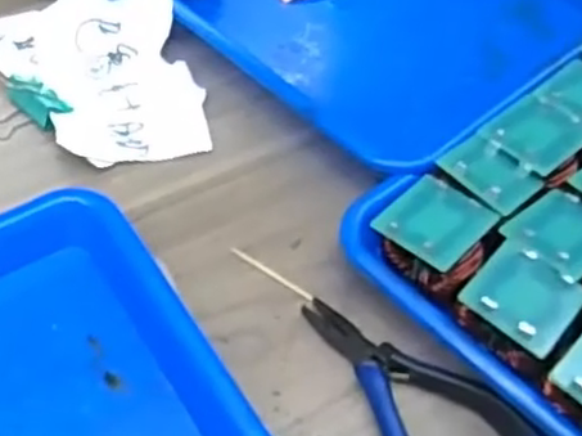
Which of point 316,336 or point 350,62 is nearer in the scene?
point 316,336

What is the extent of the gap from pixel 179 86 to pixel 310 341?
7.49 inches

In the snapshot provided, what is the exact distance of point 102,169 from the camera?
0.508 m

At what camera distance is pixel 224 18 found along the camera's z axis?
0.593m

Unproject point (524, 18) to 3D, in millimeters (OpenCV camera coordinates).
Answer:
(160, -137, 607)

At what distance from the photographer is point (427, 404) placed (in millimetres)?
433

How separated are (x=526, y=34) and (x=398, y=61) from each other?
0.293 feet

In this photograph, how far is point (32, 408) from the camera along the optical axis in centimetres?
41.7

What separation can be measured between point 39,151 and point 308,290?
0.612 feet

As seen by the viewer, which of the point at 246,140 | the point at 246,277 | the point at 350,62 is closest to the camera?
the point at 246,277

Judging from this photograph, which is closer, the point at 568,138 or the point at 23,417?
the point at 23,417

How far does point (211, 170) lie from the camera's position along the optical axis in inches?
20.24

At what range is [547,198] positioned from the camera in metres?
0.461

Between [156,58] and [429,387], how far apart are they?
26.7cm

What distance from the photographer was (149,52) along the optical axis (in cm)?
55.7

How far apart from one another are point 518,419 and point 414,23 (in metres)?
0.297

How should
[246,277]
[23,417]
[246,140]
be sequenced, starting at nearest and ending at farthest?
[23,417] → [246,277] → [246,140]

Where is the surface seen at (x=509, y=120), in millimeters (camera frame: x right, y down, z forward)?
(122, -55, 498)

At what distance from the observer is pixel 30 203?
0.452 meters

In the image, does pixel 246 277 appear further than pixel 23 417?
Yes

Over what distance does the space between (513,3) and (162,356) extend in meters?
0.362

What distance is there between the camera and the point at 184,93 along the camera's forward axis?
0.543 metres

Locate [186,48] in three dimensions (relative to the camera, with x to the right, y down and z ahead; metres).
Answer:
(-0.067, -0.109, 0.559)
